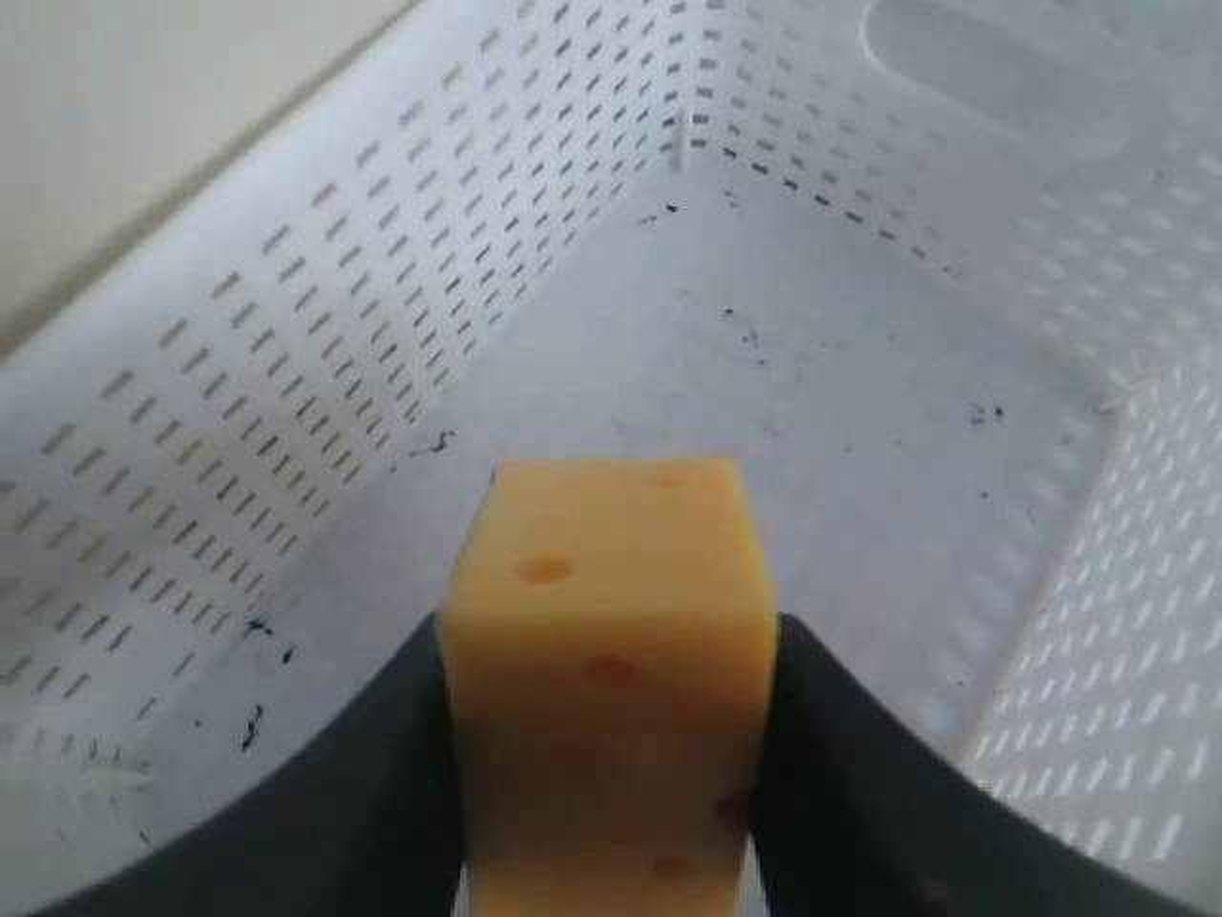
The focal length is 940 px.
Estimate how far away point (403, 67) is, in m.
0.14
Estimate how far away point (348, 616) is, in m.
0.18
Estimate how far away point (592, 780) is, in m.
0.10
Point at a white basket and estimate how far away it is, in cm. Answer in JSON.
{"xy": [884, 253], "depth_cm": 22.3}
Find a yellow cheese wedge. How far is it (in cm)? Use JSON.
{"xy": [608, 619], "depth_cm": 9.1}
